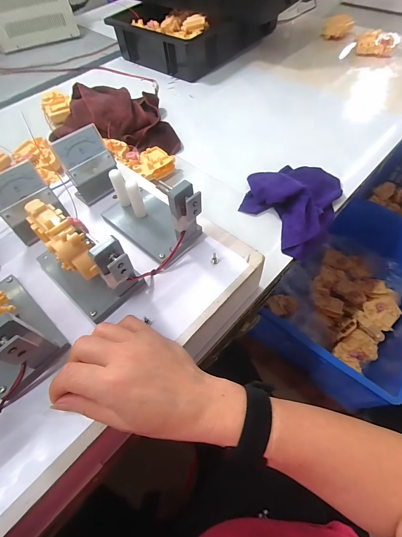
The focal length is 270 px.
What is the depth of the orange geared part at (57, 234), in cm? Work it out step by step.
Edges: (33, 200), (94, 277)
Actual size: about 9.5 cm
Size in the image = sqrt((94 - 33)^2 + (277 - 200)^2) = 98 px
Depth = focal length * actual size / size in the image = 270 * 9.5 / 98 = 26.2 cm
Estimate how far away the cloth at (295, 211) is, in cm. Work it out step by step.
Edges: (247, 179), (329, 227)
Actual size: about 15.2 cm
Size in the image = sqrt((329 - 247)^2 + (227 - 179)^2) = 95 px
Depth = focal length * actual size / size in the image = 270 * 15.2 / 95 = 43.2 cm
